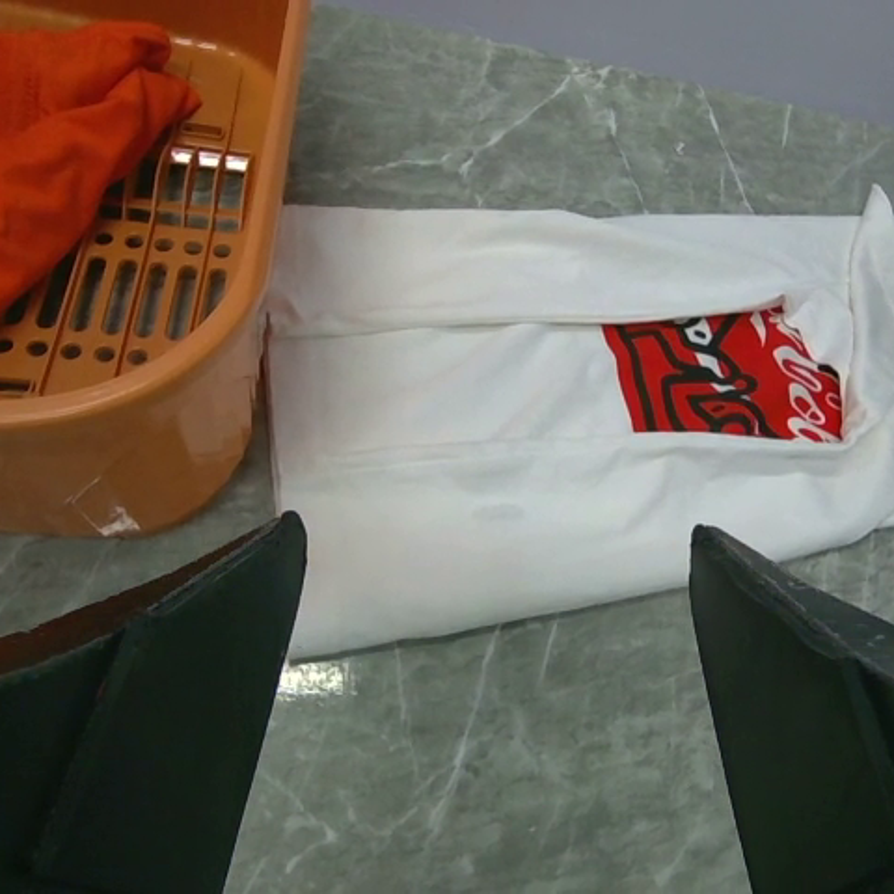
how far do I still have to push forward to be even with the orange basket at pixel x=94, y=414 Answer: 6.2 cm
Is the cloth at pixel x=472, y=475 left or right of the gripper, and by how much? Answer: Left: 2.6 cm
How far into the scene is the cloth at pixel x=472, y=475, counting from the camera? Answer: 41.3 cm
